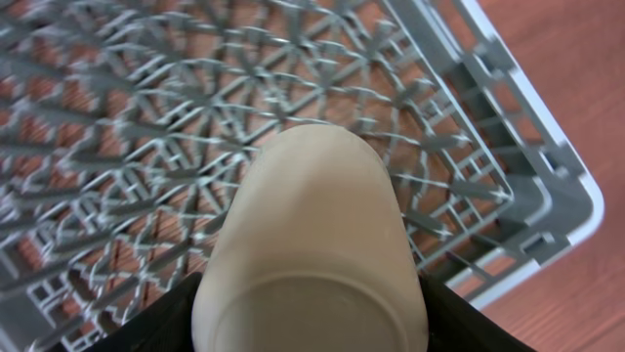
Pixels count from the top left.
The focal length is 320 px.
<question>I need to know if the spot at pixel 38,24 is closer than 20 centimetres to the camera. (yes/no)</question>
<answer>No.</answer>
